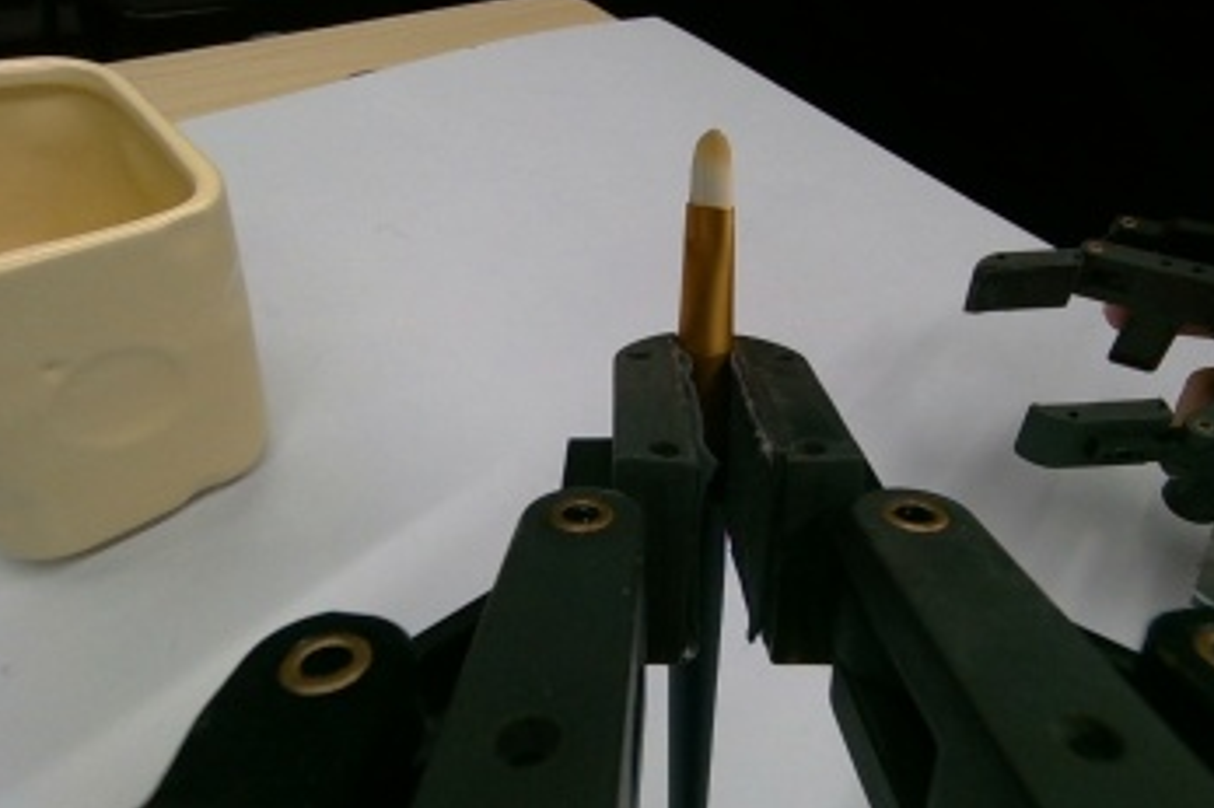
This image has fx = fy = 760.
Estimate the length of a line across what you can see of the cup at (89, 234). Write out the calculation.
Physical span ≈ 13.5 cm
Edge pixels: (89, 64), (89, 547)
Span in the image = 547 - 64 = 483 px
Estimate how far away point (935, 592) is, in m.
0.06
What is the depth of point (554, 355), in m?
0.33
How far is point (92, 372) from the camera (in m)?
0.18
